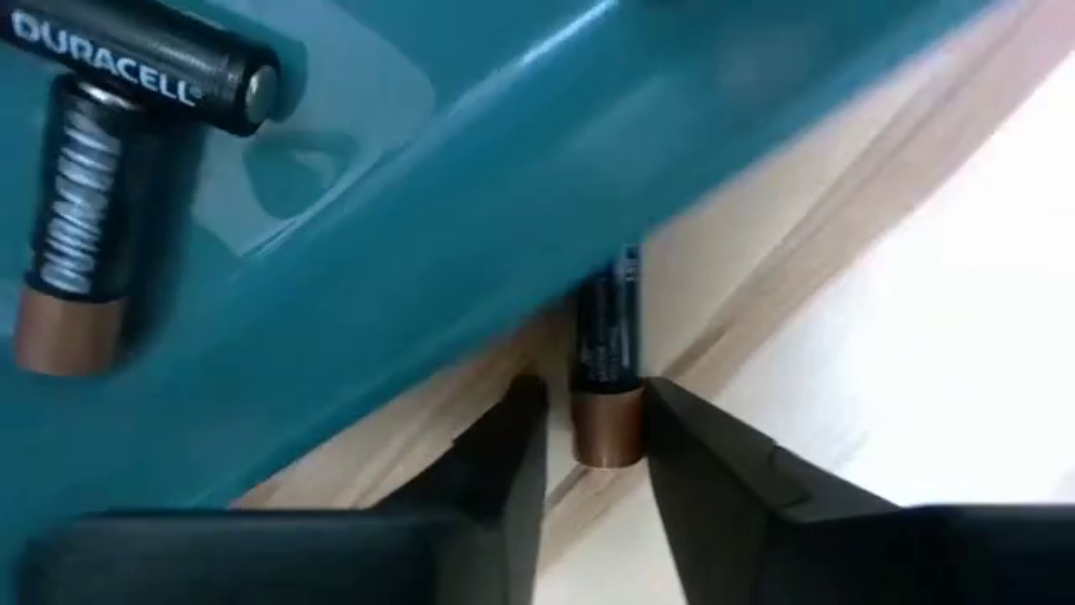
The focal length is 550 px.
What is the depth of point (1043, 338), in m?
0.110
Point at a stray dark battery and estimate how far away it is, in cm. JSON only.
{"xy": [103, 145], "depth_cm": 8.7}
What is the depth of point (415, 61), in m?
0.093
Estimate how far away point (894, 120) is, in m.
0.100
